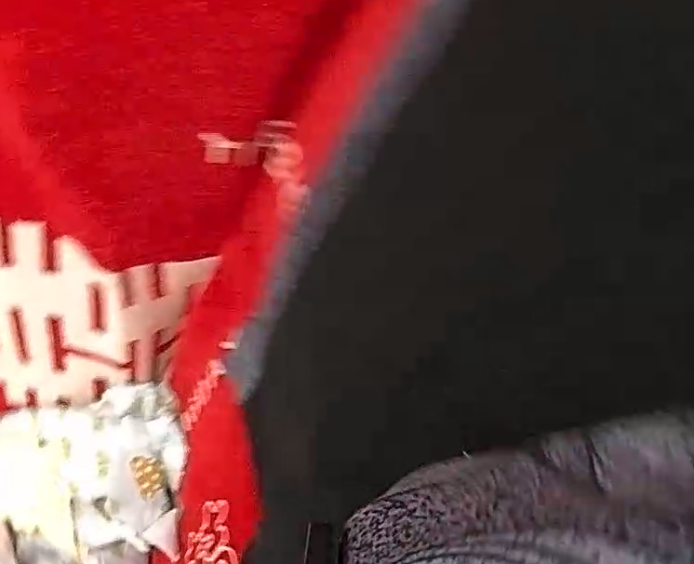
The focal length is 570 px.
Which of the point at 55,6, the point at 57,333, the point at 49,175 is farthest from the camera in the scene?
the point at 57,333

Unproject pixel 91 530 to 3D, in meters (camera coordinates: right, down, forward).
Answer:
(-0.359, 0.331, 0.688)

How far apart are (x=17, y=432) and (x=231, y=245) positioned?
44.5 centimetres

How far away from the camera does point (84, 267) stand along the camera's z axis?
23.01 inches

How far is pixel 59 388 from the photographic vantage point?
719 millimetres

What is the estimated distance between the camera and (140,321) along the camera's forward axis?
654 millimetres

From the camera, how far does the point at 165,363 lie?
2.343ft

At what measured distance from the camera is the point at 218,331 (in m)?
0.59

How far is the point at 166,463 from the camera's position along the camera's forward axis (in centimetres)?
68.8

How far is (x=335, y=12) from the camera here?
385 millimetres

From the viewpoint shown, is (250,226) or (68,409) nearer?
(250,226)

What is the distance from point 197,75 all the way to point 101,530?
60.6 centimetres

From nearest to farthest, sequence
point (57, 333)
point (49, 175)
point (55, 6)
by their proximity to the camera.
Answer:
point (55, 6), point (49, 175), point (57, 333)

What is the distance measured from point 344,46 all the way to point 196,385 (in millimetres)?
412

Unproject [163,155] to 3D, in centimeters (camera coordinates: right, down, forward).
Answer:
(-15.9, -11.5, 48.2)

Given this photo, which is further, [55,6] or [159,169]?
[159,169]

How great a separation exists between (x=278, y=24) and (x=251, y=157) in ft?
0.44

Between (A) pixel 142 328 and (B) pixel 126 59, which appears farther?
(A) pixel 142 328

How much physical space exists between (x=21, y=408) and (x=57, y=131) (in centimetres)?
47.8

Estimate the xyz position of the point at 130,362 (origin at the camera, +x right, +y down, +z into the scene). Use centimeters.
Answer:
(-27.7, 9.6, 69.7)

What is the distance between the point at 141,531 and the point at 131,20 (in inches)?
24.50

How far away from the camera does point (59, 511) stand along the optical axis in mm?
692

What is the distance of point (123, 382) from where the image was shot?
72.1cm
